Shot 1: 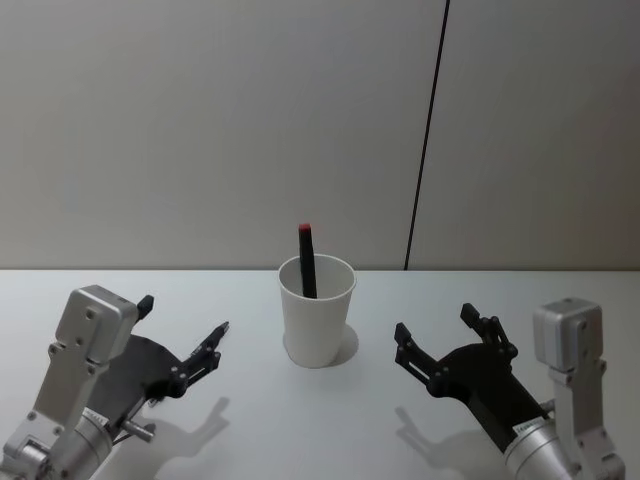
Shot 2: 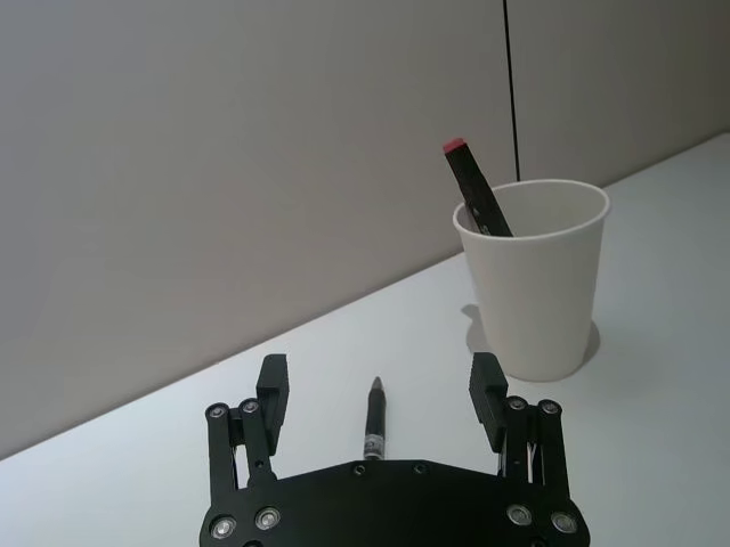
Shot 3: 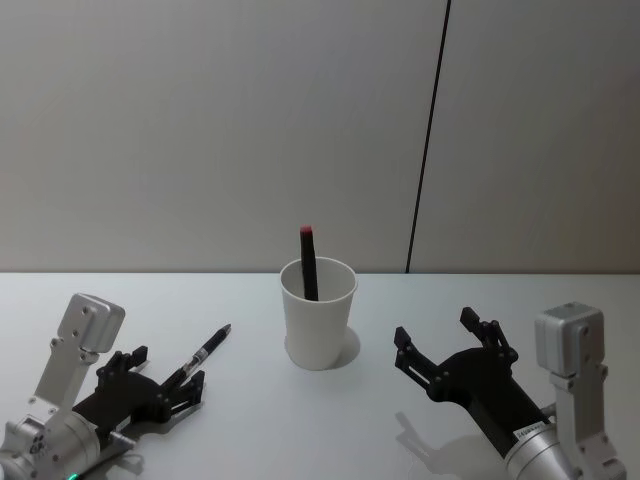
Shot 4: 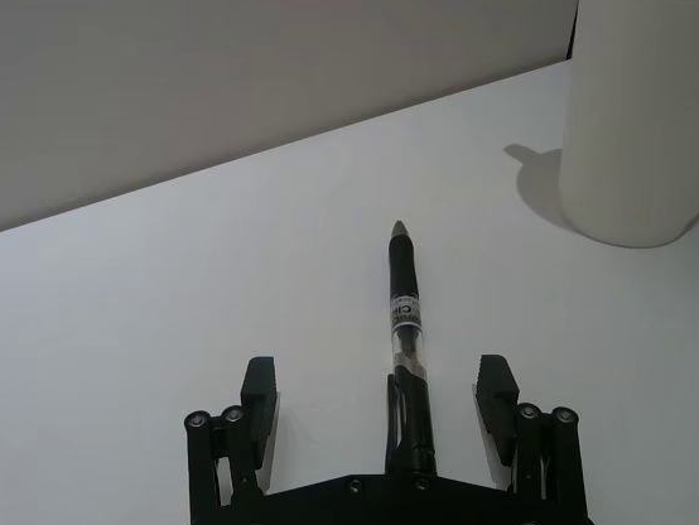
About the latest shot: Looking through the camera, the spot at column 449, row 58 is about 36.7 cm away.
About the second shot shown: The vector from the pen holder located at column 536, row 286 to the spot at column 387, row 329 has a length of 16.3 cm.
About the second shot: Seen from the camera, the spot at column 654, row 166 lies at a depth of 55.9 cm.
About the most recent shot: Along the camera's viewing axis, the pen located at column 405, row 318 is 19.5 cm out.
